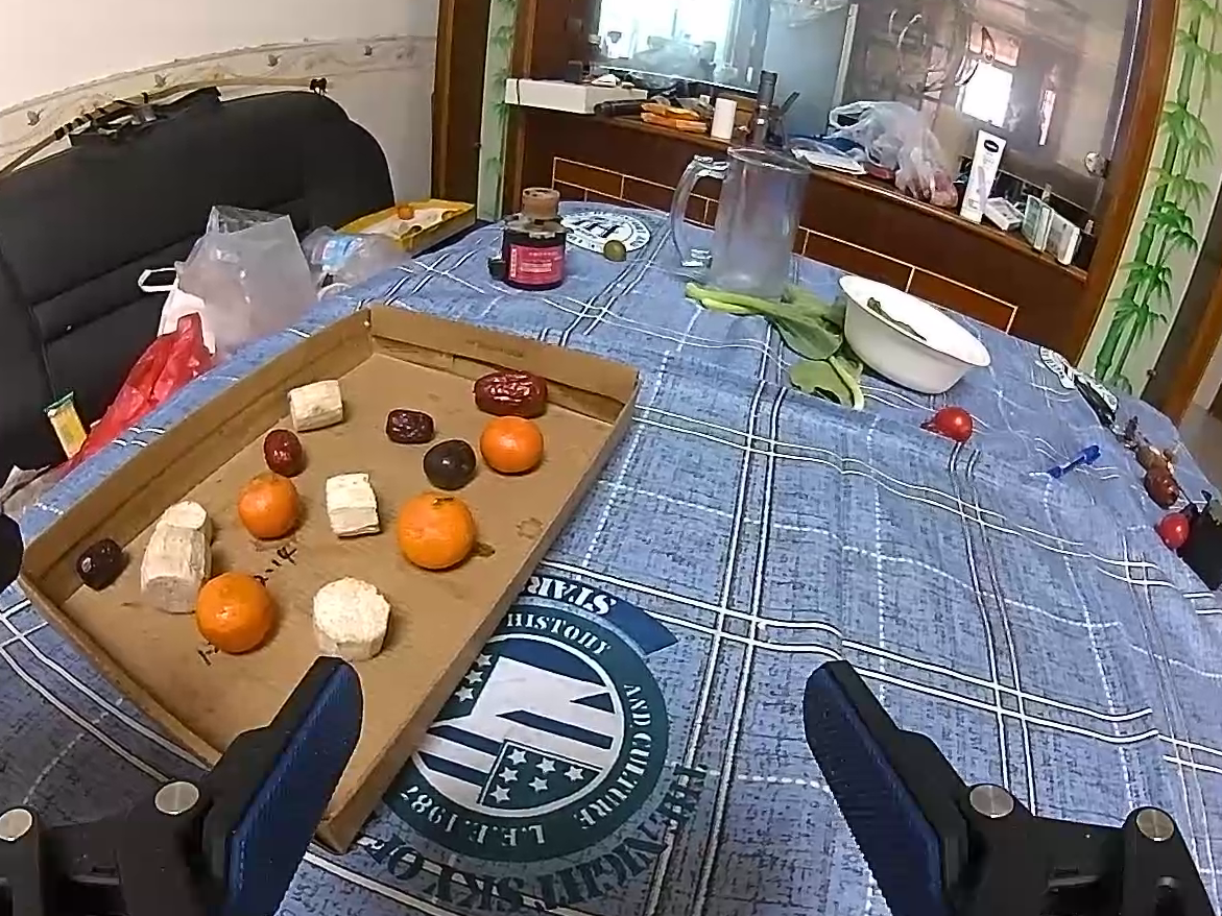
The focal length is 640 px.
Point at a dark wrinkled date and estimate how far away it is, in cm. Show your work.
Pixel: (500, 393)
Opposite edges: (474, 391), (546, 396)
Size in pixels = √((546 − 474)² + (396 − 391)²) = 72 px
Real size ≈ 4.5 cm
Distance = focal length × real size ÷ size in pixels = 640 × 4.5 ÷ 72 = 40.0 cm
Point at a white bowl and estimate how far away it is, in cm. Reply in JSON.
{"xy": [930, 365], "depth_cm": 46.0}
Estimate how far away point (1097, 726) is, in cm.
24.1
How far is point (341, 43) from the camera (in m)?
1.257
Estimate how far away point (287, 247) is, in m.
0.820
